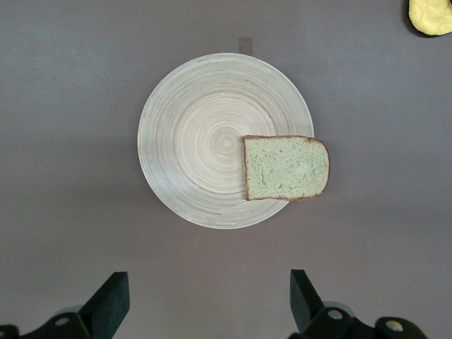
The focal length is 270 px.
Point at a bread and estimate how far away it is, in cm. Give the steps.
Location: (286, 167)
Endpoints: (245, 168), (329, 168)
Size in pixels = 329 - 245 = 84 px
Real size ≈ 13.8 cm
Depth = focal length * real size / size in pixels = 270 * 13.8 / 84 = 44.4 cm
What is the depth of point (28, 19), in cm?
45.4
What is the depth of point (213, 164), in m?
0.499
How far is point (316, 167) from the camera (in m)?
0.446
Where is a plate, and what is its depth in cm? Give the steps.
Location: (220, 98)
Endpoints: (189, 220), (253, 57)
Size in pixels = sqrt((253 - 189)^2 + (220 - 57)^2) = 175 px
Real size ≈ 30.2 cm
Depth = focal length * real size / size in pixels = 270 * 30.2 / 175 = 46.6 cm
